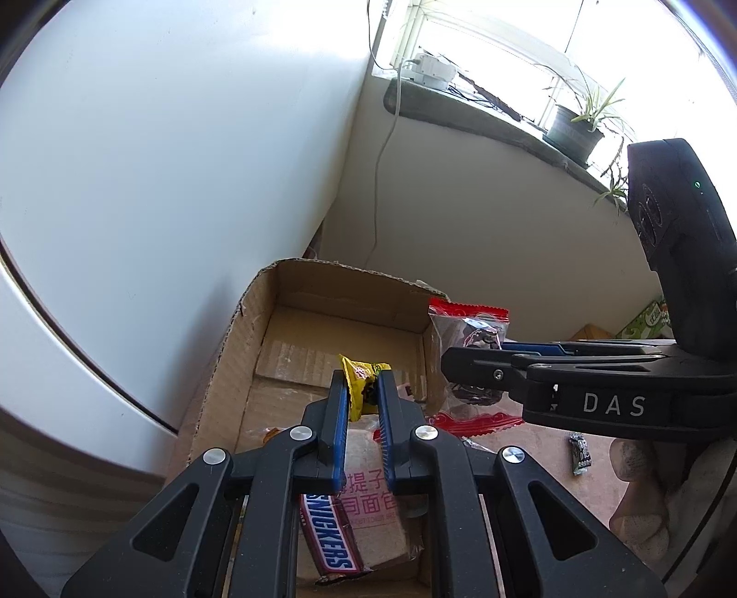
(1) Need to know if the yellow candy packet @ (359, 382) is further from the camera than pixel (152, 392).
Solution: no
(2) Find the depth of the wrapped bread pack @ (373, 515). Measure in inches. Reply in plain English.
Solution: The camera sees the wrapped bread pack @ (373, 515) at a depth of 5 in.
(3) If I'm looking through this camera, how far away is pixel (273, 80)? Measure in inches. Reply in plain English.
Solution: Pixel (273, 80) sits 7 in from the camera.
(4) How far does pixel (453, 490) lie from the point of view of this shot? Measure in inches. Reply in plain English.
Solution: Pixel (453, 490) has a depth from the camera of 2 in.
(5) Next: pixel (293, 181) or pixel (307, 315), which is closer to the camera? Reply in plain English.
Solution: Checking pixel (293, 181) against pixel (307, 315), the one with less depth is pixel (307, 315).
(6) How far away from the viewer does pixel (452, 293) sit? Measure in inches. Reply in plain English.
Solution: The distance between the lens and pixel (452, 293) is 33 in.
(7) Report the point-to-point distance between the wrapped bread pack @ (373, 515) and the yellow candy packet @ (359, 382). Measure in inches. Reply in plain English.
Solution: Measured in 3D, the distance from the wrapped bread pack @ (373, 515) to the yellow candy packet @ (359, 382) is 4 in.
(8) How far off is pixel (283, 88) from whoever took this picture? Measure in inches. Reply in plain English.
Solution: Pixel (283, 88) is at a depth of 7 in.
